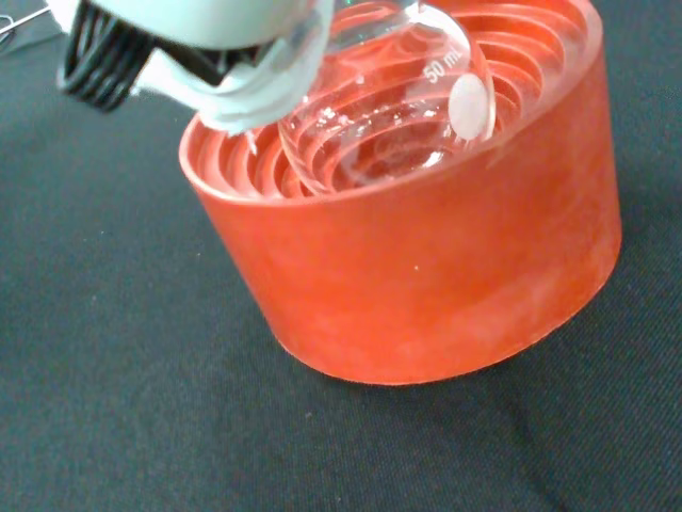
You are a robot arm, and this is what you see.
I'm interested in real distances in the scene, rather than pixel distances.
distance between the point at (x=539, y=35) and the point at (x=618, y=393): 8 centimetres
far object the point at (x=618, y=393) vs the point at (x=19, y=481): the point at (x=19, y=481)
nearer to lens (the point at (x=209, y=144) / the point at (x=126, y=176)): the point at (x=209, y=144)
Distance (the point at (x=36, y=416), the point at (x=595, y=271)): 14 centimetres
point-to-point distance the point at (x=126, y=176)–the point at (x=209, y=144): 12 centimetres
